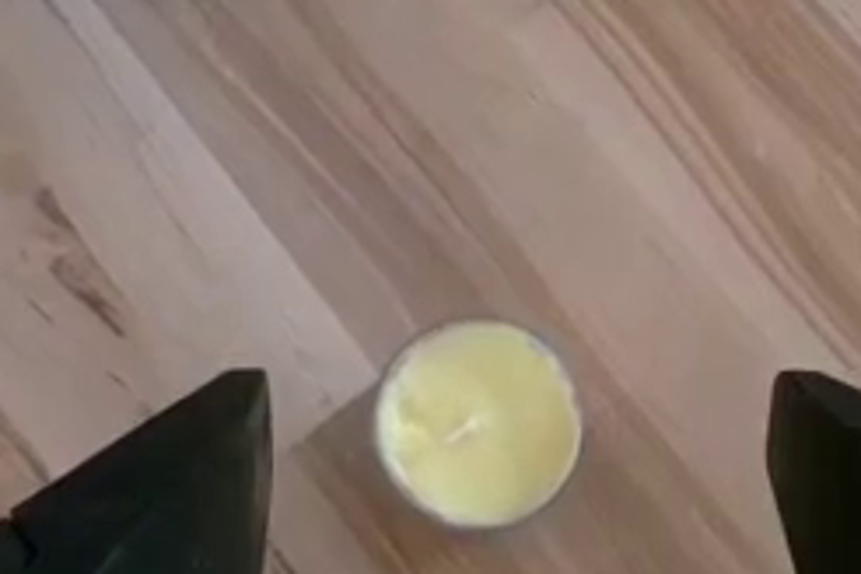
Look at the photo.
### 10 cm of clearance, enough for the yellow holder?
Yes.

